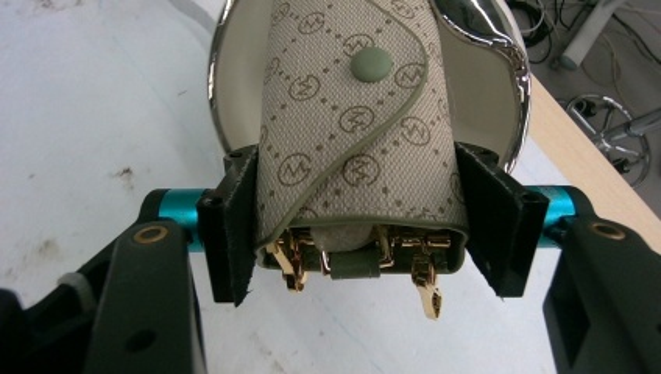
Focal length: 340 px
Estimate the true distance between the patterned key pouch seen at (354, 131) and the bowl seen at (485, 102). 2.7 inches
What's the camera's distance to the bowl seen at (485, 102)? 5.0 inches
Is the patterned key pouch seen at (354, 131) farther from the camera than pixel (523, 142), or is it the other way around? pixel (523, 142)
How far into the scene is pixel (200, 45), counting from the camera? 8.5 inches
